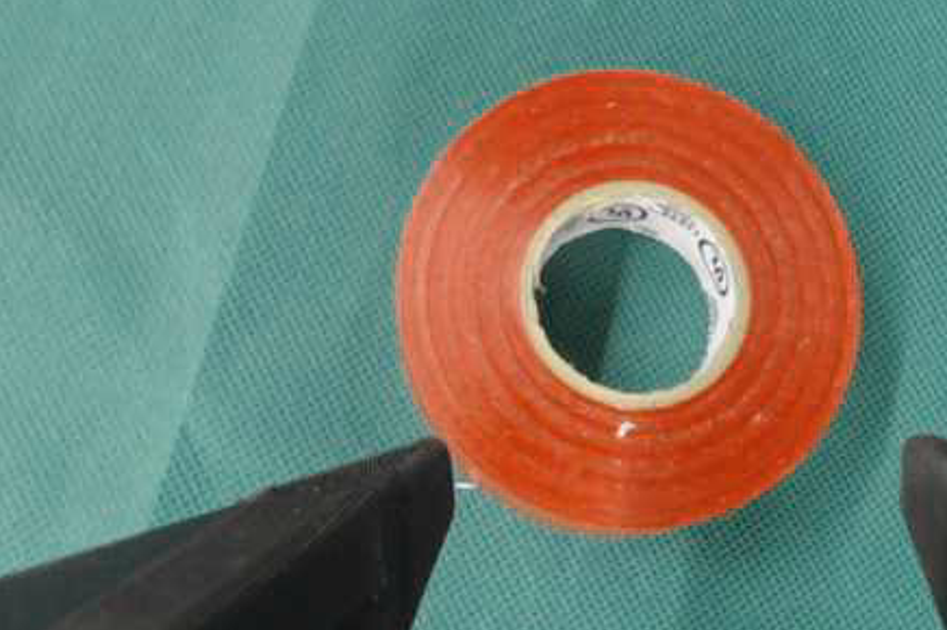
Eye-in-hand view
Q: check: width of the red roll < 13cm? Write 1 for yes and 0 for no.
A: 1
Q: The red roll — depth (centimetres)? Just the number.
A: 22.6
